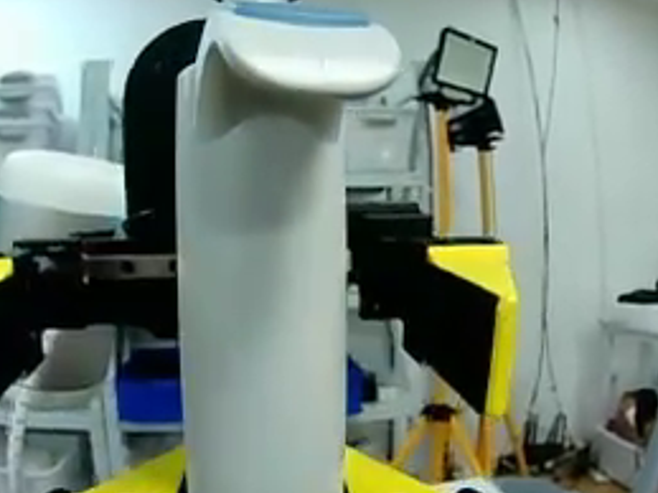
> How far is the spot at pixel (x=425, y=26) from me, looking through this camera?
The spot at pixel (x=425, y=26) sits about 2.5 m away.
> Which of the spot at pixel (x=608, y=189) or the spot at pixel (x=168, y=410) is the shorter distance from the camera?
The spot at pixel (x=168, y=410) is closer to the camera.
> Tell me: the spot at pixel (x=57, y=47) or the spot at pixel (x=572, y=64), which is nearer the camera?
Going with the spot at pixel (x=57, y=47).
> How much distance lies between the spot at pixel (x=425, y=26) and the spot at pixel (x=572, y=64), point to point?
Around 0.9 m, point to point.
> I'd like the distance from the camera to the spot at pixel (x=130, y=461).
1.9 m.
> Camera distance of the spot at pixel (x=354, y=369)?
Roughly 1.9 m.
